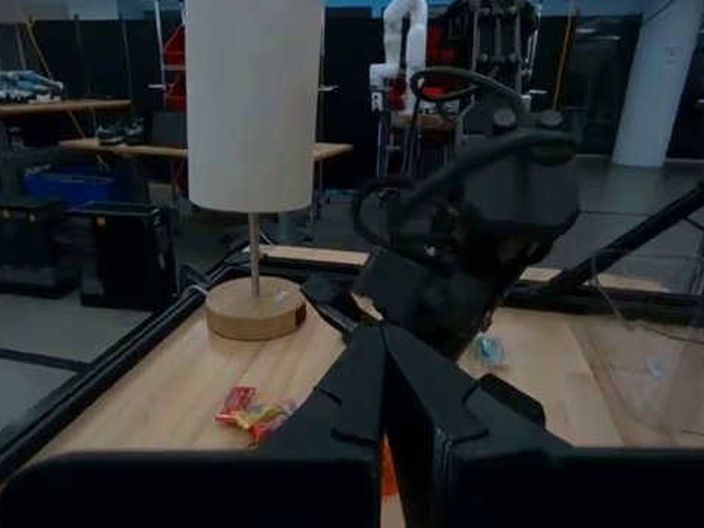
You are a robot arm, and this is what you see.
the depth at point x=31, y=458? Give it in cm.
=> 40.4
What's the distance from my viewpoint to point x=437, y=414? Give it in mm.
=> 67
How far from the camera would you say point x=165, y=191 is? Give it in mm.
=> 3714
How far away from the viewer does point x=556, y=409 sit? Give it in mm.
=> 496
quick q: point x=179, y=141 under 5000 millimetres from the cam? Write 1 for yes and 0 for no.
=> 1
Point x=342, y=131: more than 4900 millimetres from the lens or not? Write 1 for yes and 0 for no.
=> 0
